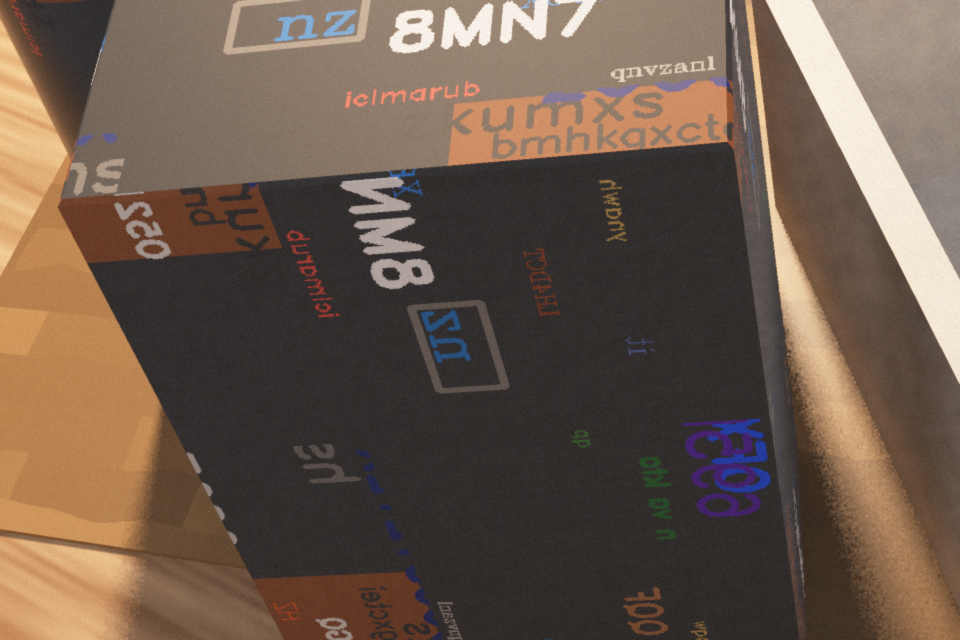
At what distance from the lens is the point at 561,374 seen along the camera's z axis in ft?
0.992

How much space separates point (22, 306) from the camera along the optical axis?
0.491 meters

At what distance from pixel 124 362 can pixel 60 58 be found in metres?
0.118

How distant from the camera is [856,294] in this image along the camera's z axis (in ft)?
1.301

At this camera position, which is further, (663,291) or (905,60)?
(905,60)

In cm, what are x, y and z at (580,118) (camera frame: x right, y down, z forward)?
(1.4, -2.8, 27.0)

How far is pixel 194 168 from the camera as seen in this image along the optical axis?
0.279 meters

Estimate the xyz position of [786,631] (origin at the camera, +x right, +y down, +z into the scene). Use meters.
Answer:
(0.056, 0.057, 0.357)

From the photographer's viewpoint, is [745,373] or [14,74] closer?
[745,373]

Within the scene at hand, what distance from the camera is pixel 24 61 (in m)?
0.382

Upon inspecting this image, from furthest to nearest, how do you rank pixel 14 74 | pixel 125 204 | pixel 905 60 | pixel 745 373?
pixel 14 74 > pixel 905 60 > pixel 745 373 > pixel 125 204

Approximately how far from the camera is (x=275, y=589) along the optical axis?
1.174 feet

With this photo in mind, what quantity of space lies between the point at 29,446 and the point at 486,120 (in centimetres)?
22.3

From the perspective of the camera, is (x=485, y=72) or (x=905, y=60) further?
(x=905, y=60)

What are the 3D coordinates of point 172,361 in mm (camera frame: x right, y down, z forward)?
(-48, 6, 307)

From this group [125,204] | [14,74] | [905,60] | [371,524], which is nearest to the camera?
[125,204]

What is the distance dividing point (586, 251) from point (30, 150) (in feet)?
0.940

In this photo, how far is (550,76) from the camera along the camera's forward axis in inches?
10.89

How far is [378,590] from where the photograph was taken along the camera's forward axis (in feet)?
1.167

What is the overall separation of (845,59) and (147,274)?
19.0 cm

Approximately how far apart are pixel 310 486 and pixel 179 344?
1.62 inches

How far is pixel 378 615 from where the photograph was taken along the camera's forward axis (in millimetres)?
363

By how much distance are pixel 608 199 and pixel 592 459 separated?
0.062 m
